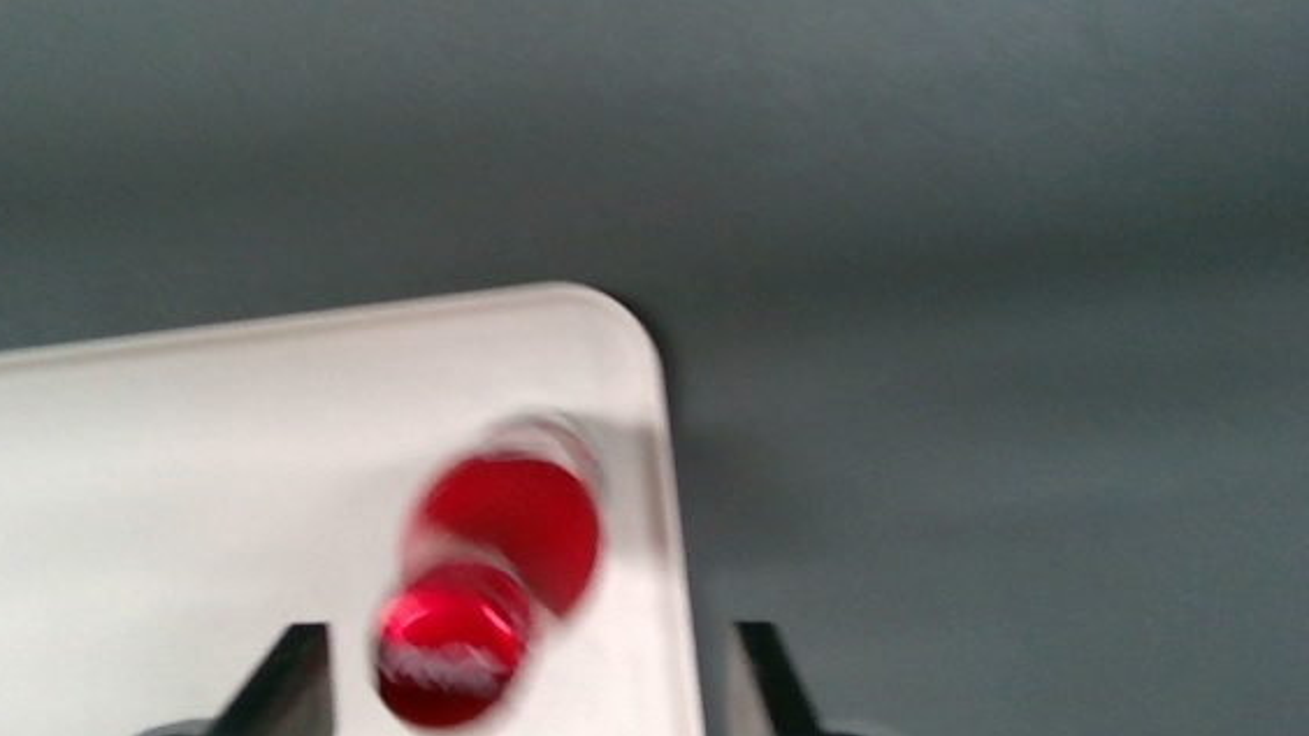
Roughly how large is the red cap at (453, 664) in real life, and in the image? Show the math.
Real size: about 2.8 cm
Edge pixels: (453, 563), (453, 725)
Size in the image = 725 - 563 = 162 px
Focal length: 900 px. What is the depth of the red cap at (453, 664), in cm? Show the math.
Distance from the camera = focal length * real size / size in the image = 900 * 2.8 / 162 = 15.6 cm
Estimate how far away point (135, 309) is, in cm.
33.2
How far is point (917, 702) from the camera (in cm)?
33.2
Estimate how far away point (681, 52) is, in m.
0.330
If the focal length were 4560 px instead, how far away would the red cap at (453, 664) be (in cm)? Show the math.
Distance from the camera = focal length * real size / size in the image = 4560 * 2.8 / 162 = 78.8 cm
